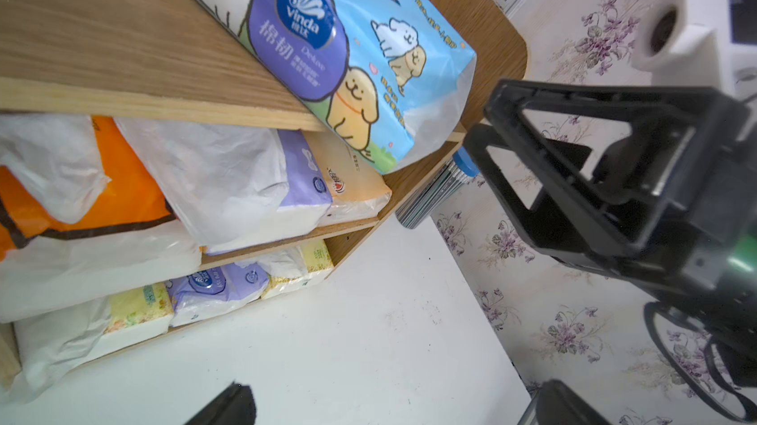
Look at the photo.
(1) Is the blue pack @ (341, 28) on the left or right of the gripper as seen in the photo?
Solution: left
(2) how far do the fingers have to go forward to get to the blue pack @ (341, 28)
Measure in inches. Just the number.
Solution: 3.6
